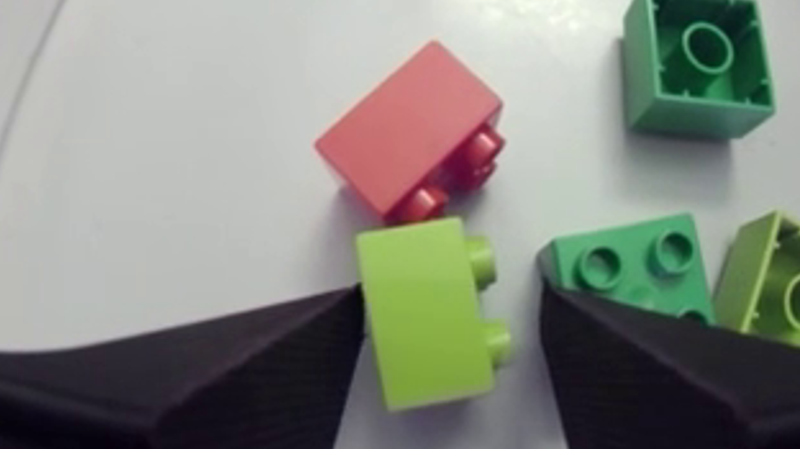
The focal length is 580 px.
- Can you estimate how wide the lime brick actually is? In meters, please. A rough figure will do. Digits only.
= 0.02
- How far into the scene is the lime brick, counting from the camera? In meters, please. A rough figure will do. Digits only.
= 0.10
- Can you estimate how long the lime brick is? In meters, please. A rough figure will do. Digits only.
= 0.03
